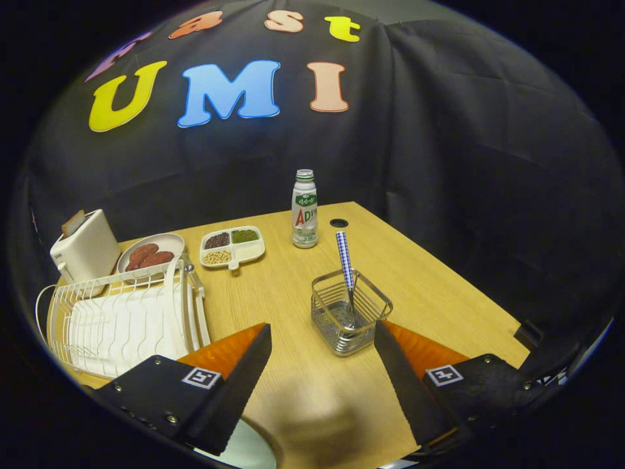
**In this picture, how far from the camera is the green-capped bottle at (305,208)?
A) 25.0 centimeters B) 44.8 centimeters C) 13.9 centimeters D) 7.7 centimeters**
B

**In this picture, how far from the camera is the wooden table at (306,391)?
A) 19.5 centimeters B) 12.7 centimeters**
A

**In this picture, how far from the camera is the blue-checked handle at (345,259)?
A) 51.9 centimeters B) 25.8 centimeters**
B

